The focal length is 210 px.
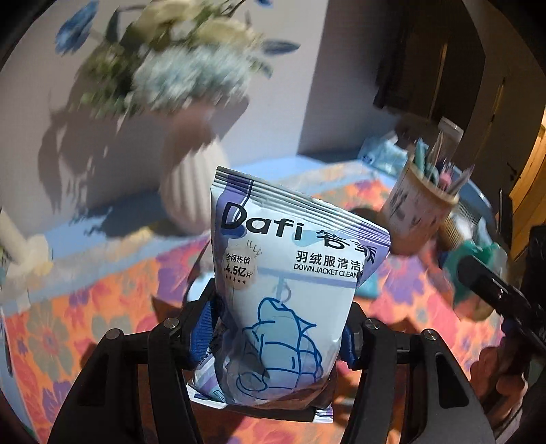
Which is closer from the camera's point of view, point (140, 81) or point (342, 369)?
point (140, 81)

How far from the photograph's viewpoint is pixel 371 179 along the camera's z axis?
390 millimetres

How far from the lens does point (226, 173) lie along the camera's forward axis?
0.301 ft

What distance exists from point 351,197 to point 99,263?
1.334 feet

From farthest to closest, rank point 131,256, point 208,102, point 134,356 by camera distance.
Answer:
point 131,256, point 208,102, point 134,356

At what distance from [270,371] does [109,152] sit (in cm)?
34.6

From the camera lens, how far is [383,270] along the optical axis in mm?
251

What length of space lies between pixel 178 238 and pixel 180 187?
0.08 meters

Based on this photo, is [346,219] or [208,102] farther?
[208,102]

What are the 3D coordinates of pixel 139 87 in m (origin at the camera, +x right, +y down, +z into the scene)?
(-0.099, -0.107, 0.108)

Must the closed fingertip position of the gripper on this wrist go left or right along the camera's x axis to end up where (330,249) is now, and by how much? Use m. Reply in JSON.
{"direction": "right", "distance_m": 0.025}

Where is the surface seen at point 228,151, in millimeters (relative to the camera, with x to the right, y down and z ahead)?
(-77, -140, 359)

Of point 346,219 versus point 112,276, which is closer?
point 346,219

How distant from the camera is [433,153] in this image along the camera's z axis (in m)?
0.21

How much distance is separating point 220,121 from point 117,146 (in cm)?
17.4

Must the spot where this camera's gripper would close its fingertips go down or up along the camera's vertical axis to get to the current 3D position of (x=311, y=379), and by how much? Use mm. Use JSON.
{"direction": "down", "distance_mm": 33}

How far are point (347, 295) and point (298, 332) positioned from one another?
0.03m

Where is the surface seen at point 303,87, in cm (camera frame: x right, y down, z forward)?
(6.2, -26.4, 32.5)

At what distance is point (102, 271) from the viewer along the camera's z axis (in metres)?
0.20

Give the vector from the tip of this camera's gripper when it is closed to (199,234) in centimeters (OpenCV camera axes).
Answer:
(-9.2, -2.7, 12.9)

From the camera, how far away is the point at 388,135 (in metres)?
0.43

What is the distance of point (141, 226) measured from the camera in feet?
0.87

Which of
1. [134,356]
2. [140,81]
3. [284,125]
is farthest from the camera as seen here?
[284,125]

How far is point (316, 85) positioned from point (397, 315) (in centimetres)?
40.9

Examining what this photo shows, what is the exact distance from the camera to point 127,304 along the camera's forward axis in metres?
0.18

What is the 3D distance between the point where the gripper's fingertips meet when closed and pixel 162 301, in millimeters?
140

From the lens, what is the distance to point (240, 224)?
0.09 m
